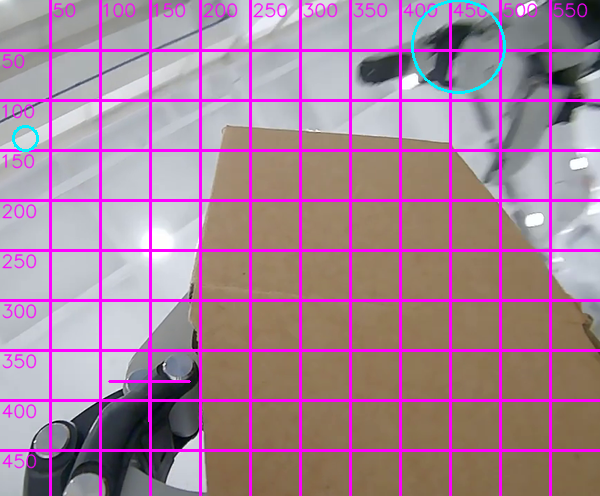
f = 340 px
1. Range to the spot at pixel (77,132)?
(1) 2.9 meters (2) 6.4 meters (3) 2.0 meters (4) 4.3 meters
1
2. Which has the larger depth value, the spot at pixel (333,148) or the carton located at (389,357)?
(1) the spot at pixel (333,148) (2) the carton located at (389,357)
1
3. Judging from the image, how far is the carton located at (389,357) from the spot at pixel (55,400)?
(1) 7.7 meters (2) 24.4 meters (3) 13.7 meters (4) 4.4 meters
4
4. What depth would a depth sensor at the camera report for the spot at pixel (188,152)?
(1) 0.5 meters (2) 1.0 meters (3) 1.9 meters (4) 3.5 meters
4
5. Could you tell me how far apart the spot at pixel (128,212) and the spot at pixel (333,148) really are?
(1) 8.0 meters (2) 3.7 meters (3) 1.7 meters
2
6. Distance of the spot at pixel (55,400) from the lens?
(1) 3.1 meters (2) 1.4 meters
1
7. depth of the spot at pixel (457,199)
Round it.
0.1 meters
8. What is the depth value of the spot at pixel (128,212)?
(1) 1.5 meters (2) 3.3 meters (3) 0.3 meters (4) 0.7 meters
2
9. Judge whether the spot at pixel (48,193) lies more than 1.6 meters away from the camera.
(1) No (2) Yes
2
